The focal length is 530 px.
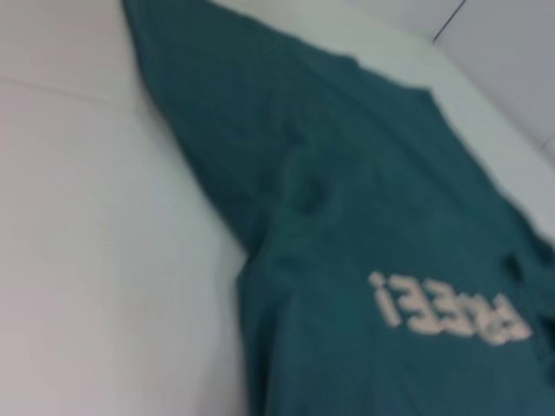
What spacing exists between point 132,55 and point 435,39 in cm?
90.4

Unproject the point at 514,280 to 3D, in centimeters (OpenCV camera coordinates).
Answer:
(24.3, 6.9, 53.4)

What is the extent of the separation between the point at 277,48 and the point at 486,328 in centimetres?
42.1

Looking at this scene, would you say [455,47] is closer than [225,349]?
No

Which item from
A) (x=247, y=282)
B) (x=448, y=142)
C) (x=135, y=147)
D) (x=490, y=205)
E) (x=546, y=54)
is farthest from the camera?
(x=546, y=54)

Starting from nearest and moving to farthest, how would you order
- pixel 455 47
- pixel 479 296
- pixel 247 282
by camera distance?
pixel 247 282
pixel 479 296
pixel 455 47

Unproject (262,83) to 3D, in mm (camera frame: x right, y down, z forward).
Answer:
(-11, -142, 584)

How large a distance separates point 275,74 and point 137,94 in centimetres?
21.6

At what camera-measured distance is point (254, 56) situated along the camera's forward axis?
622mm

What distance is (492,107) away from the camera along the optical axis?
104.3cm

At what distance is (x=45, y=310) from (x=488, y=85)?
1.043 m

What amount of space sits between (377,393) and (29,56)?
348 millimetres

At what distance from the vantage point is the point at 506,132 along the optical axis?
3.159 feet

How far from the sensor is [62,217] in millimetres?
310

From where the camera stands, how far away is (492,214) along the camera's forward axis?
0.629 meters

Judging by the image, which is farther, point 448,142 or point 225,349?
point 448,142

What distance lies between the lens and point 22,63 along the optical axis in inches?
15.57

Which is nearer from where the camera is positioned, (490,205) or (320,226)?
(320,226)

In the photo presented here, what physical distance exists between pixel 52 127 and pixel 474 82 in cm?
97.1

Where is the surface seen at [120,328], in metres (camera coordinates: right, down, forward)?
(-0.079, 0.061, 0.277)

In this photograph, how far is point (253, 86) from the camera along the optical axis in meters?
0.567

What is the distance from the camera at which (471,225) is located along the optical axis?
0.578 meters

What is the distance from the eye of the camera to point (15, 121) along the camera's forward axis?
34.8cm
